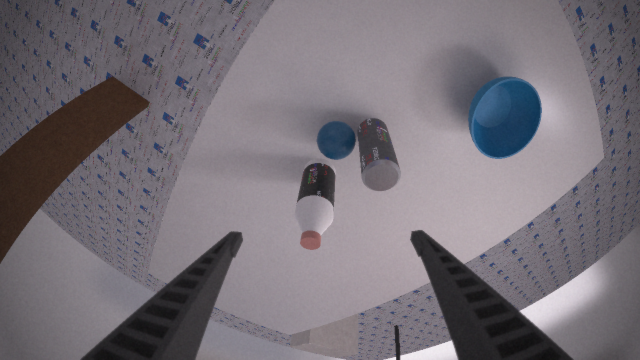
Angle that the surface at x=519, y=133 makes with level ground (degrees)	67
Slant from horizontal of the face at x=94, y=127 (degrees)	90
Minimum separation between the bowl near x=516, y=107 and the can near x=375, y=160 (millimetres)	130
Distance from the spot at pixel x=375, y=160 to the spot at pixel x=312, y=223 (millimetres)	131
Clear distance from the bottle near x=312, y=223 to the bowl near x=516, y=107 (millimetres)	249
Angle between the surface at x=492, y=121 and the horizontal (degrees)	1
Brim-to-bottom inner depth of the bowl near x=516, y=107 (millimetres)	58
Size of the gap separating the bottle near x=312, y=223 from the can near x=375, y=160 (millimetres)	74
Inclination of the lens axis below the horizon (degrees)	51
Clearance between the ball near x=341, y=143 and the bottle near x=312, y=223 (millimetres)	32
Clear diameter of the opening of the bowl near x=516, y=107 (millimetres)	140
